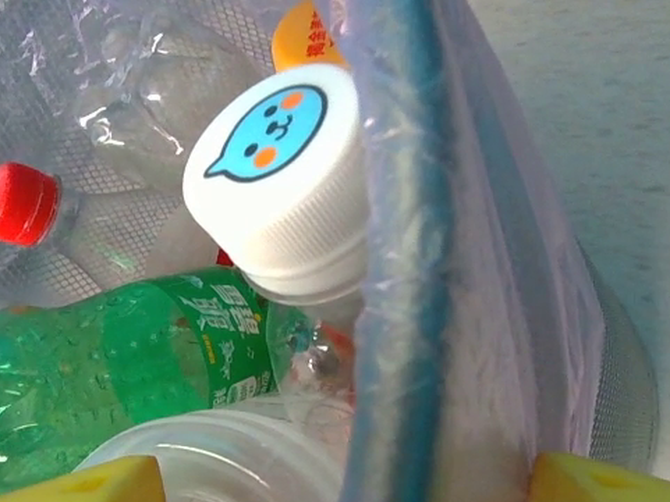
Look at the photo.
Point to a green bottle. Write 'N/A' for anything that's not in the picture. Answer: x=70, y=359
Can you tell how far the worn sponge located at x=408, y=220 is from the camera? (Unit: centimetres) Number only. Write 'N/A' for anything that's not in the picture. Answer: N/A
